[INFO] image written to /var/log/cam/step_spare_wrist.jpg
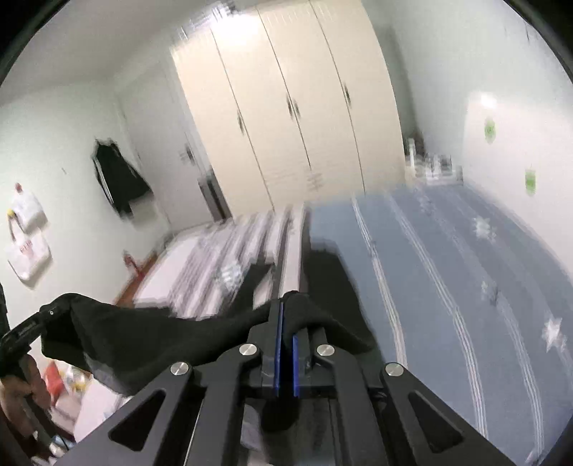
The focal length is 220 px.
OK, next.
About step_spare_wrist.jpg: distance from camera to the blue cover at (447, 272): 57.9 centimeters
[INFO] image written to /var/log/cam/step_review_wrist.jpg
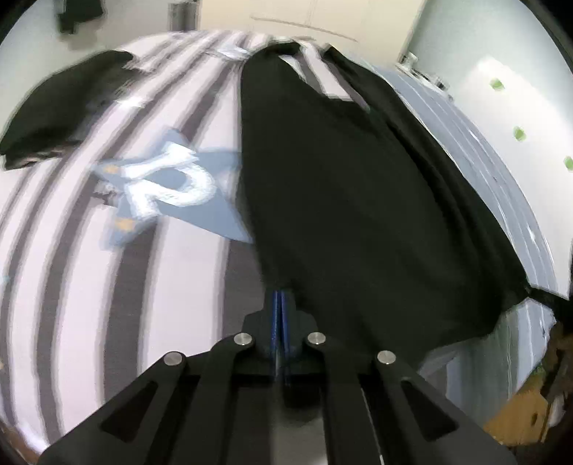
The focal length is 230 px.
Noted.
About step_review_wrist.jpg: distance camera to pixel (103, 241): 18.8 centimeters
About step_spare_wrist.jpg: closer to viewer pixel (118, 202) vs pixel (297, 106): Pixel (297, 106)
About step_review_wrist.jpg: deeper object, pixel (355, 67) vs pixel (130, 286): Pixel (355, 67)
